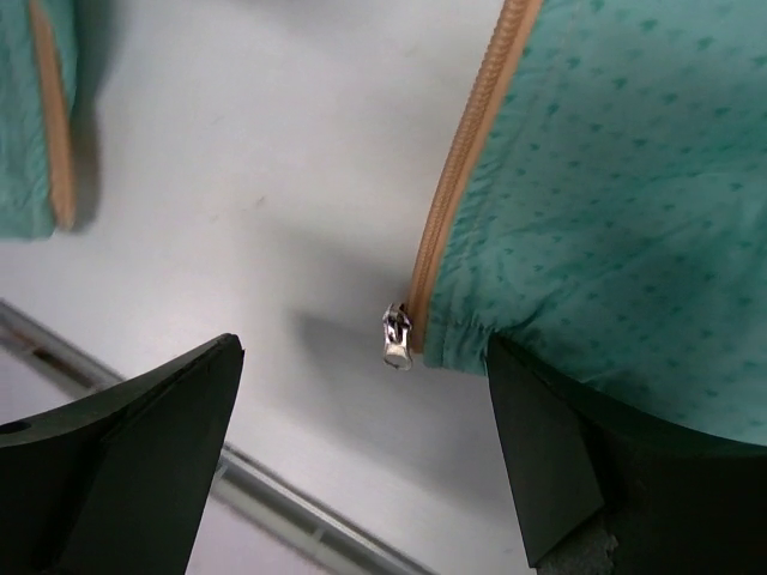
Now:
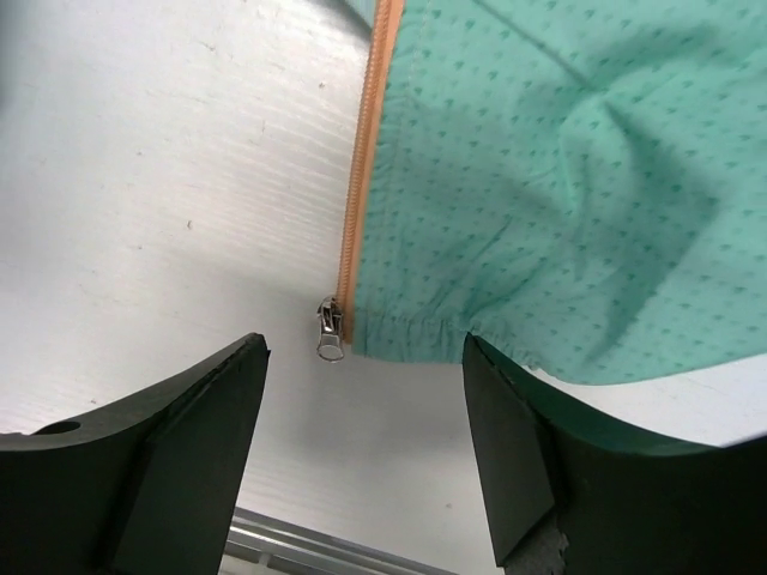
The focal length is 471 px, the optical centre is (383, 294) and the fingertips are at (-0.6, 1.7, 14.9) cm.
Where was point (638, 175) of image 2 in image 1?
out of view
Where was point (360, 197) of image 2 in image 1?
[451, 199]
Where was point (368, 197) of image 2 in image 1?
[462, 200]
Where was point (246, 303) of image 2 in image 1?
[322, 280]
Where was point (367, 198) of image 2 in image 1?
[460, 201]
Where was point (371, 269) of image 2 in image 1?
[453, 277]
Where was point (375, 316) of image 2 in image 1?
[456, 327]
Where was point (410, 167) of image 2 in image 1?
[529, 168]
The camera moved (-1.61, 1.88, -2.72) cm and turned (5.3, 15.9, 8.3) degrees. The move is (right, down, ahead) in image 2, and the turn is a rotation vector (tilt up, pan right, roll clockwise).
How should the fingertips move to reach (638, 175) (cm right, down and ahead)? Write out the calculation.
Same point in image 1: out of view, so can't triangulate
Depth ≈ 13.3 cm
Right of the camera = (x − centre x) × depth / focal length = (638 − 383) × 13.3 / 471 = 7.2 cm
Down from the camera = (y − centre y) × depth / focal length = (175 − 294) × 13.3 / 471 = -3.4 cm
Offset = (right, down, depth) − fingertips = (7.2, -3.4, 13.3) − (-0.6, 1.7, 14.9) = (7.8, -5.1, -1.6) cm
Between the fingers? no
